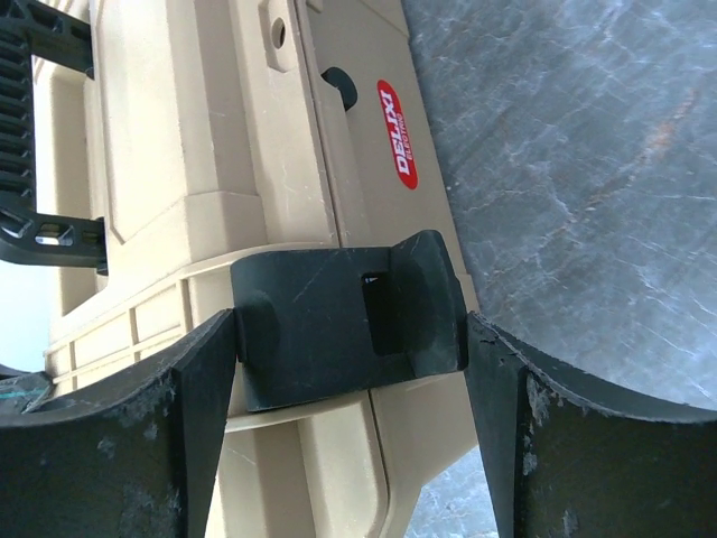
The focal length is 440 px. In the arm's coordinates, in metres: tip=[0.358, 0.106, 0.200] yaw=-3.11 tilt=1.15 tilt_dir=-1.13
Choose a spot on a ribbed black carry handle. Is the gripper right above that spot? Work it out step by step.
Ribbed black carry handle: at (36, 238)
Going straight down, the gripper lands at: (350, 322)
Gap right in the image ≈ -0.148 m
Gap up in the image ≈ 0.041 m
Image right, in the arm's axes = (cos(yaw), sin(yaw)) = (cos(-3.11), sin(-3.11)) = (-1.000, -0.032)
Image up, in the arm's axes = (-sin(yaw), cos(yaw)) = (0.032, -1.000)
Move = gap right × image right + gap up × image up = -0.148 × (-1.000, -0.032) + 0.041 × (0.032, -1.000) = (0.149, -0.036) m
Goal = tip + move = (0.358, 0.106) + (0.149, -0.036) = (0.507, 0.070) m
Distance to move = √(0.149² + (-0.036)²) = 0.153 m
Lined up (within 0.02 m)? 0.153 ≥ 0.02, so no
